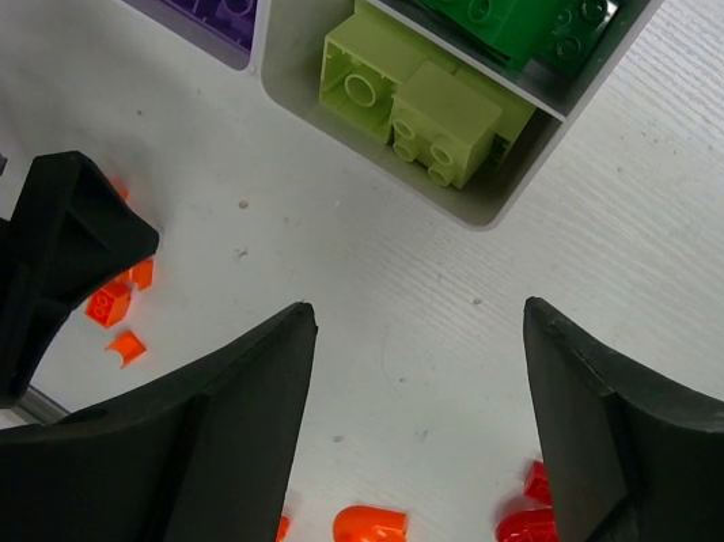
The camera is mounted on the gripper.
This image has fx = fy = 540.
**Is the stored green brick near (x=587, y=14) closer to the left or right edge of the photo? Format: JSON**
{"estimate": "right"}

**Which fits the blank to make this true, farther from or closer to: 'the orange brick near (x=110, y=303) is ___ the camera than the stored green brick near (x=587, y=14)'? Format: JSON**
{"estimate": "farther from"}

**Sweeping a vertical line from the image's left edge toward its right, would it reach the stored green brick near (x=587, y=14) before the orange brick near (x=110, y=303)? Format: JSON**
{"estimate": "no"}

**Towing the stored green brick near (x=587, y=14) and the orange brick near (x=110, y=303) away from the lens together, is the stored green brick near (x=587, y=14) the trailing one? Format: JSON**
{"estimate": "yes"}

